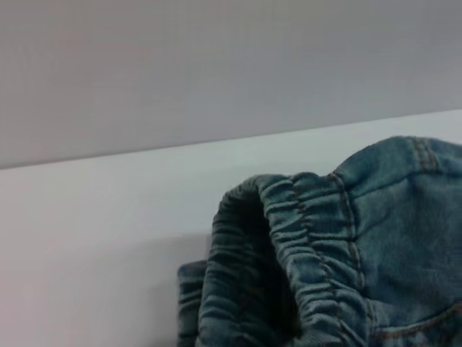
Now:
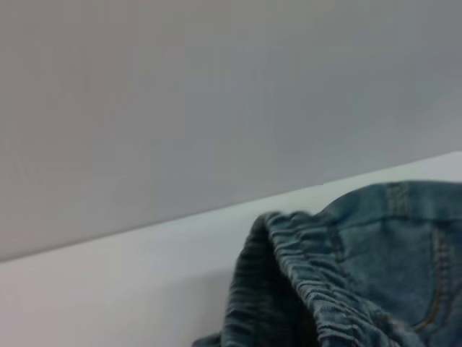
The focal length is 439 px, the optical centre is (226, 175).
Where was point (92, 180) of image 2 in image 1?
[79, 92]
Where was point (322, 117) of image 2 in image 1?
[334, 51]
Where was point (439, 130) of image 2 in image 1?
[453, 82]
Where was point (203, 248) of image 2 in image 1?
[193, 179]
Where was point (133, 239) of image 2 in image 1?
[118, 163]
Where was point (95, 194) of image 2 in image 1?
[81, 108]
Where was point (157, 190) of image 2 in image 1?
[148, 112]
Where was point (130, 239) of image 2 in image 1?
[115, 163]
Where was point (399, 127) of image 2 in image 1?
[413, 73]
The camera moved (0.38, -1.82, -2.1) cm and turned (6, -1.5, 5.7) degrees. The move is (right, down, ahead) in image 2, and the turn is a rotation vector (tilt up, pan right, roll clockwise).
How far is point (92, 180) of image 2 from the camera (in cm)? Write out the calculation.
In image 1: (79, 92)
Lens distortion: small
With the camera's turn undone = (79, 92) rotated by (-6, 1.5, -5.7) degrees = (88, 153)
Shift in y = 153 - 180 = -27 px
Pixels from centre = 153 - 175 = -22 px
Depth = (focal length × move down - pixels from centre × move ahead) / shift = (439 × (-1.82) - (-22) × (-2.1)) / (-27) = (-798.98 - 46.2) / (-27) = -845.18 / (-27) = 31.3 cm
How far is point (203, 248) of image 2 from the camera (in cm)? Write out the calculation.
In image 1: (193, 179)
Lens distortion: small
With the camera's turn undone = (193, 179) rotated by (-6, 1.5, -5.7) degrees = (207, 228)
Shift in y = 228 - 248 = -20 px
Pixels from centre = 228 - 175 = 53 px
Depth = (focal length × move down - pixels from centre × move ahead) / shift = (439 × (-1.82) - 53 × (-2.1)) / (-20) = (-798.98 - (-111.3)) / (-20) = -687.68 / (-20) = 34.4 cm
